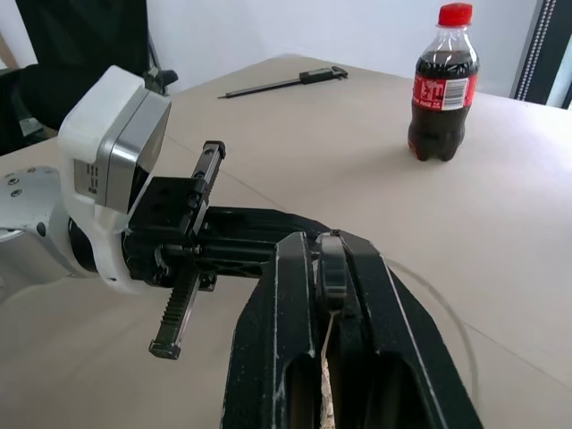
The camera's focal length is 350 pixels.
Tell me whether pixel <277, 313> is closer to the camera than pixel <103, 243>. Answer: yep
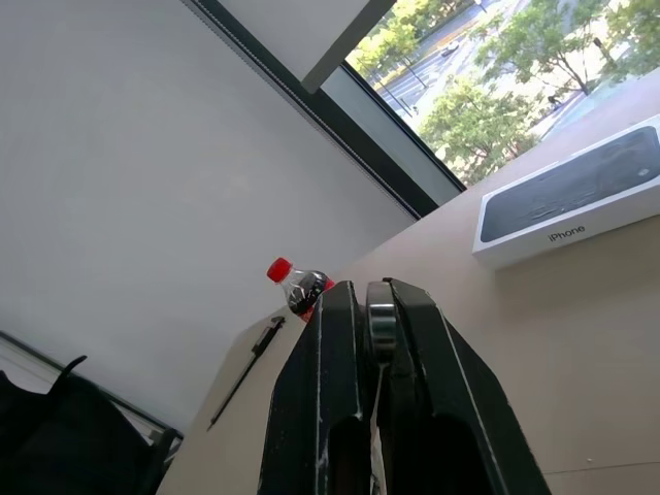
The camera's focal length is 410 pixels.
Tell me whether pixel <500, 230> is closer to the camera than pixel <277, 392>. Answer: nope
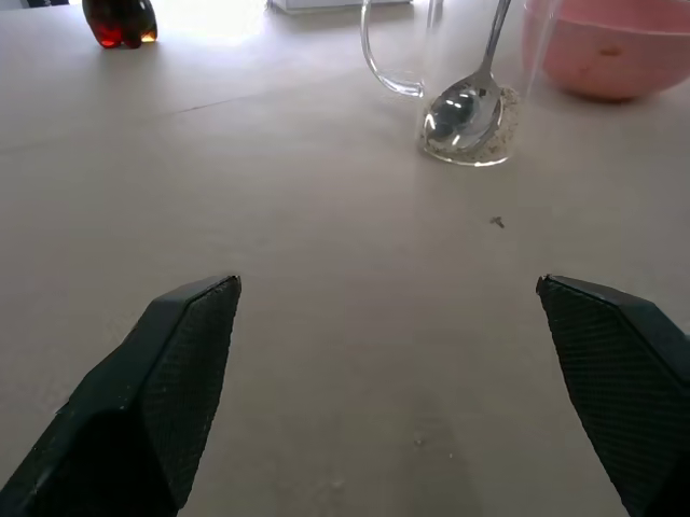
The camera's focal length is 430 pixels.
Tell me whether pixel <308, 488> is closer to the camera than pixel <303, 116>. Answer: yep
